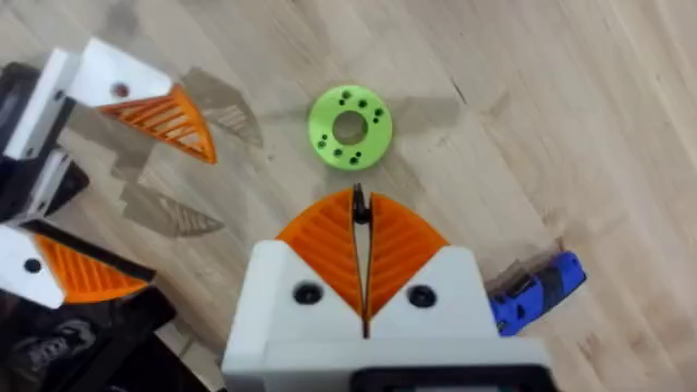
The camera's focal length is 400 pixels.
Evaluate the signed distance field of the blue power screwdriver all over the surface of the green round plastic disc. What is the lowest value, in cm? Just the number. 21
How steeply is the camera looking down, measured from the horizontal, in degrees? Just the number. 76
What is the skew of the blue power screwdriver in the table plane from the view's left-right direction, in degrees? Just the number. 32
